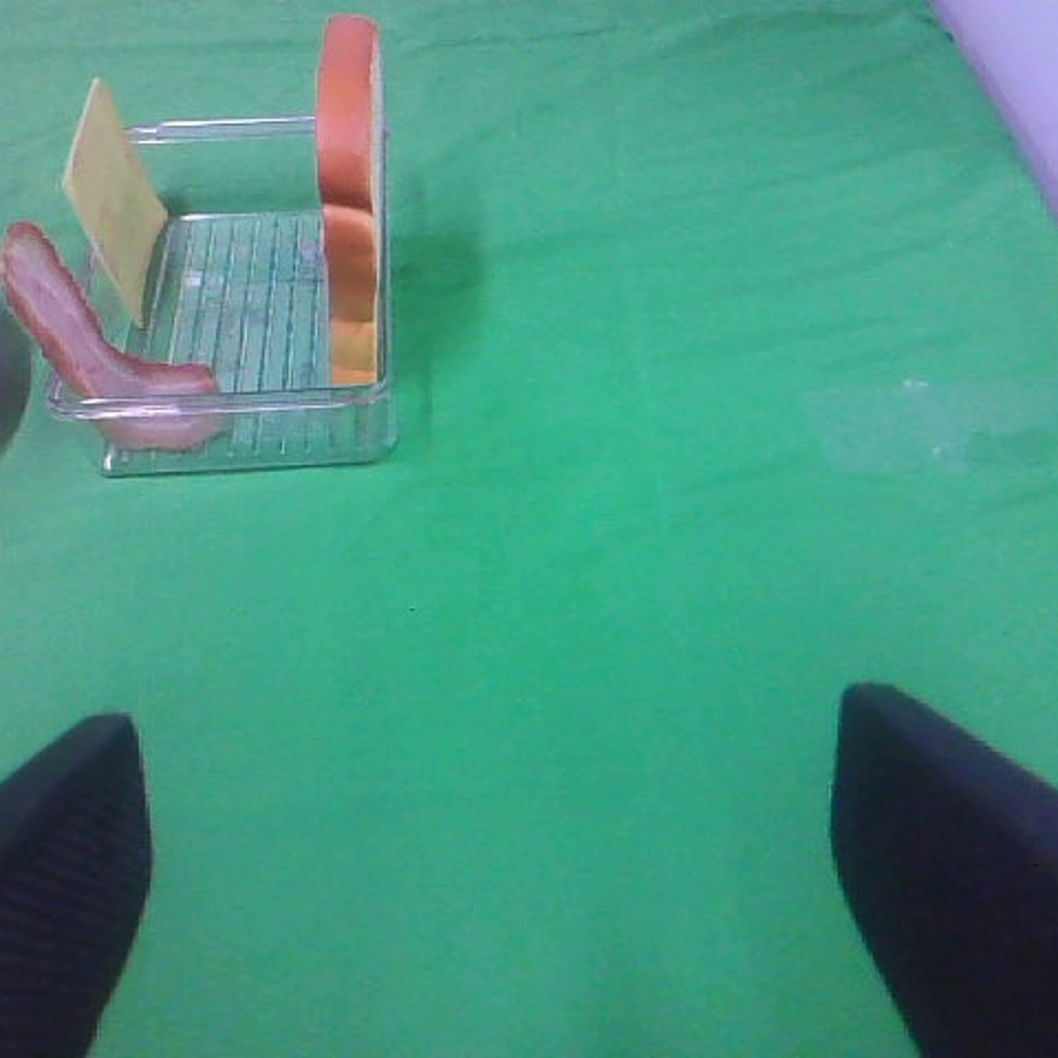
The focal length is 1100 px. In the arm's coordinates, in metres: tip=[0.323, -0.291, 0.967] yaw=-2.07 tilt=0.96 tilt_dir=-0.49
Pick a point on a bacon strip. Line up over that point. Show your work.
Bacon strip: pixel (49, 307)
Where the gripper would land: below the picture
Error right in the picture: about -0.160 m
Error up in the picture: about 0.257 m
Picture right, in the arm's axes = (cos(yaw), sin(yaw)) = (cos(-2.07), sin(-2.07)) = (-0.479, -0.878)
Picture up, in the arm's axes = (-sin(yaw), cos(yaw)) = (0.878, -0.479)
Move = error right * picture right + error up * picture up = -0.160 * (-0.479, -0.878) + 0.257 * (0.878, -0.479) = (0.302, 0.017) m
Target = tip + move = (0.323, -0.291) + (0.302, 0.017) = (0.625, -0.274) m
Length of the move = sqrt(0.302^2 + 0.017^2) = 0.302 m
Lined up before the move (within 0.02 m)? 0.302 >= 0.02, so no
